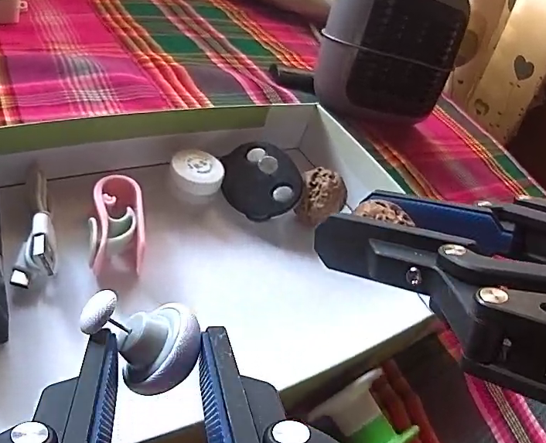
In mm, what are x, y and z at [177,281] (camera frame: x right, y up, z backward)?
(-40, -26, -199)

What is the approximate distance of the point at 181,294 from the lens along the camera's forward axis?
0.20 m

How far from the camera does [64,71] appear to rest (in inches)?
11.13

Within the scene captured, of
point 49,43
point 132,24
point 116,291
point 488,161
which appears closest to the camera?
point 116,291

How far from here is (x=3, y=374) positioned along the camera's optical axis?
0.459 feet

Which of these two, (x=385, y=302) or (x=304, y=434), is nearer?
(x=304, y=434)

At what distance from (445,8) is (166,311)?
0.32 metres

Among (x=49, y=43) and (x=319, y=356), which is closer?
(x=319, y=356)

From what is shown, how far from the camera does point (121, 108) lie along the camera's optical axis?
27.7 cm

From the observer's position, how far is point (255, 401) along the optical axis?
0.298 feet

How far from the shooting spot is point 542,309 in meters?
0.10

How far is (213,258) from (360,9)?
20.9cm

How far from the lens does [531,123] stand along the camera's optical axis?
0.99 metres

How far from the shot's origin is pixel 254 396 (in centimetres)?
9.2

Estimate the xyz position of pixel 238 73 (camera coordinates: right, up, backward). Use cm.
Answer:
(-2.4, 11.8, -36.8)

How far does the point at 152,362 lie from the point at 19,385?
0.07 m

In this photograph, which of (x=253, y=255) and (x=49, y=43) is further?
(x=49, y=43)

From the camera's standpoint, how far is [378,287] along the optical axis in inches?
9.63

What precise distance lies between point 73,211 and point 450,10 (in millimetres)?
304

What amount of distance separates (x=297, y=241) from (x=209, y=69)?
0.17 m

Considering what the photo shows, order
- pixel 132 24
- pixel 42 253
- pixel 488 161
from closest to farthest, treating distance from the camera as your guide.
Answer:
pixel 42 253
pixel 132 24
pixel 488 161

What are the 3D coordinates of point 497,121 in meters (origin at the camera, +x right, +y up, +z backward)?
(0.500, 0.208, -0.943)

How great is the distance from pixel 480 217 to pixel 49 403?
5.77 inches
